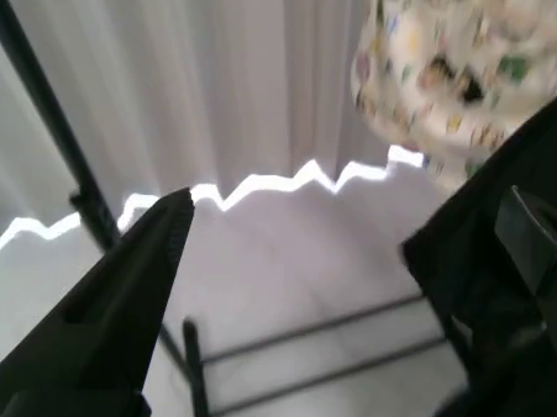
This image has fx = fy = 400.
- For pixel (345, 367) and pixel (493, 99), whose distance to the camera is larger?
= pixel (345, 367)
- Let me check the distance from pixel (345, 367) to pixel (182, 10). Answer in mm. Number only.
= 1021
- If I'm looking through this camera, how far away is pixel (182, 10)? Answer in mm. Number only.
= 1034
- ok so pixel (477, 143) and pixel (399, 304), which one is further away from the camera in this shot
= pixel (399, 304)
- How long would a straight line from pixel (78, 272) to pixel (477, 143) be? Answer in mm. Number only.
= 1175
